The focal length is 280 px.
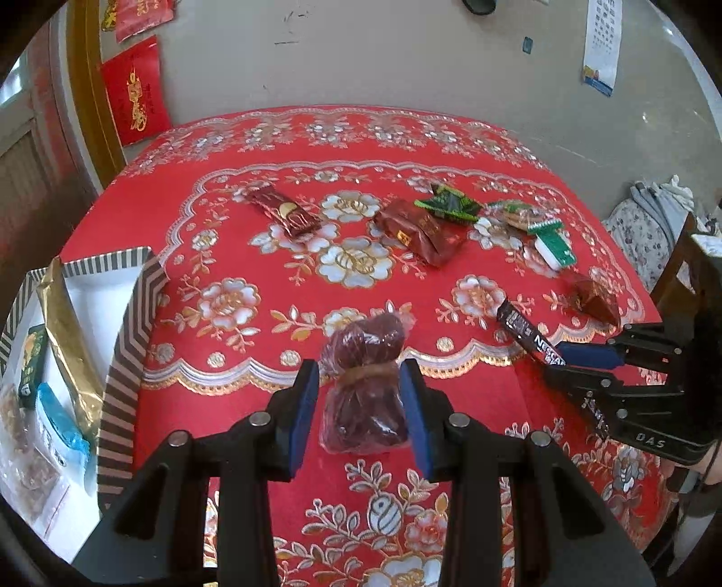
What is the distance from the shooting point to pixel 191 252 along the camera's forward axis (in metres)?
0.213

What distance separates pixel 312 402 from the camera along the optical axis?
99mm

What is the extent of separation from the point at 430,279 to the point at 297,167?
0.217 metres

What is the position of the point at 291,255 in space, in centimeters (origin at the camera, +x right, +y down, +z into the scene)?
(-5.3, -3.5, 21.9)

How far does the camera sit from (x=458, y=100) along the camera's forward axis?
1.666 feet

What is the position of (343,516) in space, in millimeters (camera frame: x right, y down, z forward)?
(-8, 116, 114)

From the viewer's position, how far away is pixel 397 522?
4.44 inches

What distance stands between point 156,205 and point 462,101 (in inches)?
26.15

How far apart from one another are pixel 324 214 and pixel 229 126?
1.191 feet

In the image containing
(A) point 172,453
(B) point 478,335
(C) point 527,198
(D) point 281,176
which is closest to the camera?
(A) point 172,453

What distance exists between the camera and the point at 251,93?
445 mm

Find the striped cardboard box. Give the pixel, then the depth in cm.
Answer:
[130, 330], 13.5 cm

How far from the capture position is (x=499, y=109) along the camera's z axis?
1.710ft

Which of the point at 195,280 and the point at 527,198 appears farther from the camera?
the point at 527,198

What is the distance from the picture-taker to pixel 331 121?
0.425 meters

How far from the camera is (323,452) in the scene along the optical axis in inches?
5.33

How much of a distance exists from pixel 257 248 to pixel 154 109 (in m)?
0.565

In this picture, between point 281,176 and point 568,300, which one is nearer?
point 568,300
